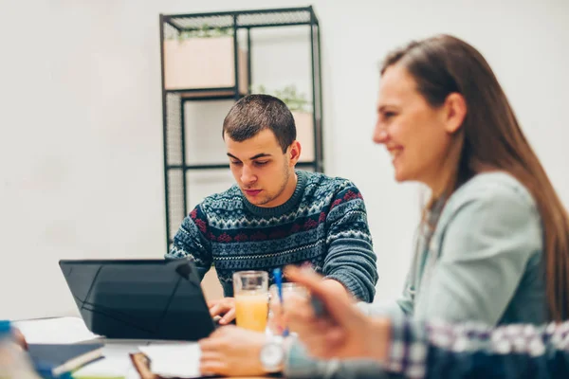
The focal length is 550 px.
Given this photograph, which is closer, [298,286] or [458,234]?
[458,234]

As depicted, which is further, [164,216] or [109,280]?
[164,216]

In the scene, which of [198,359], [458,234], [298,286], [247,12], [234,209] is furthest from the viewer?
[247,12]

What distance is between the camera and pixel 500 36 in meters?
2.95

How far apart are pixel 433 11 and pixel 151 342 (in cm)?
247

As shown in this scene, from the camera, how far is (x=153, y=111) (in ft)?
10.6

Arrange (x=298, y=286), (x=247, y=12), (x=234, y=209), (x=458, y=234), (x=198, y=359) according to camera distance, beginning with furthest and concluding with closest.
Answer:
(x=247, y=12) → (x=234, y=209) → (x=298, y=286) → (x=198, y=359) → (x=458, y=234)

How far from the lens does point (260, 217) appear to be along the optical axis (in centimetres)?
177

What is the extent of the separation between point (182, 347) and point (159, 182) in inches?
87.0

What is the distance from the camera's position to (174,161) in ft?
10.1

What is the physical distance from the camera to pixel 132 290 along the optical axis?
1.12 meters

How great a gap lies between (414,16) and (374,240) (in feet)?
4.08

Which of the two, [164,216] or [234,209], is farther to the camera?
[164,216]

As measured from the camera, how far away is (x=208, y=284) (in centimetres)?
256

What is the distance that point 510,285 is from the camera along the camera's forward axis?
0.83 metres

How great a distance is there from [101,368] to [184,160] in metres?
2.13

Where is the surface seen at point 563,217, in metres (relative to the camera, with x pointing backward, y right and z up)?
(-0.91, 0.46, -0.05)

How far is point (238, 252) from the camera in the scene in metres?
1.75

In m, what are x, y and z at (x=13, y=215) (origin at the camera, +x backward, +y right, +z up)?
(-2.87, -1.42, -0.14)

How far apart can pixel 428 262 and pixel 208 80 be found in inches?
78.0

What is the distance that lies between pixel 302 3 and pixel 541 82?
1.37 metres

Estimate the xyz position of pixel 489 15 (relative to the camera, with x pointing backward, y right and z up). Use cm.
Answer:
(-295, 110, 94)

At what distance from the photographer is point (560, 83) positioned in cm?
294
